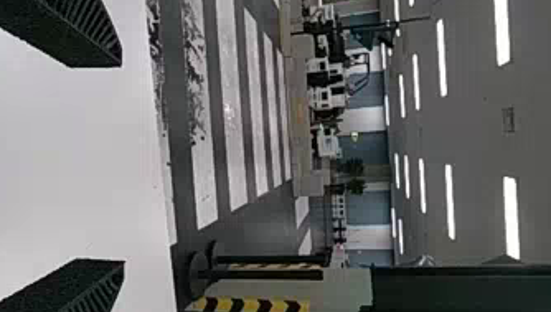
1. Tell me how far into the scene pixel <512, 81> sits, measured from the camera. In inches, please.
144.1 in
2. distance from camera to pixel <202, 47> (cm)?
288.7 cm
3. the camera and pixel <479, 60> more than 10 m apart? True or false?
False
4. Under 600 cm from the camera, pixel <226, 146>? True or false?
True
